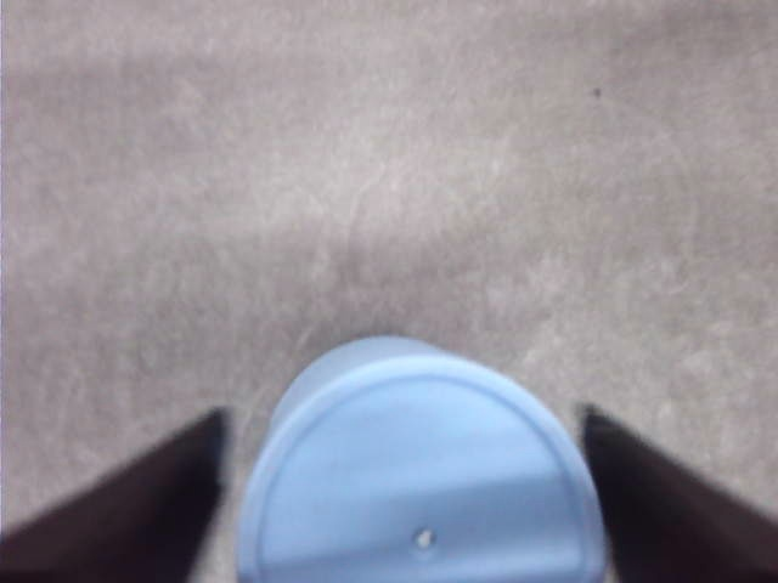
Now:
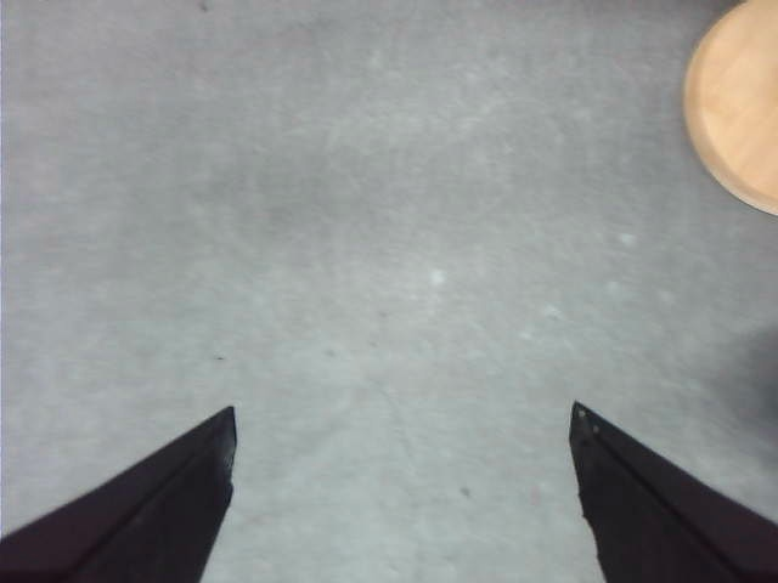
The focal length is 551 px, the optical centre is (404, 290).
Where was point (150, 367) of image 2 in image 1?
out of view
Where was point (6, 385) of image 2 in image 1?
out of view
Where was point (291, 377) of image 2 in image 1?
out of view
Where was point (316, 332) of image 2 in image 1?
out of view
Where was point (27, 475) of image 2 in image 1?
out of view
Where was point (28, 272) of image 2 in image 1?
out of view
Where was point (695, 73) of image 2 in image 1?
out of view
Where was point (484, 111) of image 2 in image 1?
[531, 359]
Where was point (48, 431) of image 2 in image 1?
out of view
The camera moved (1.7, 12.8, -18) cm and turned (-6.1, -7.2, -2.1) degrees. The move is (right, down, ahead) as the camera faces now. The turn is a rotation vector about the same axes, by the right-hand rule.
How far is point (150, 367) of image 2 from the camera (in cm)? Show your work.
Match in image 1: out of view, so can't triangulate
Estimated depth ~ 37.0 cm
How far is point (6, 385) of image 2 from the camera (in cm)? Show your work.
Match in image 1: out of view, so can't triangulate
Estimated depth ~ 37.3 cm
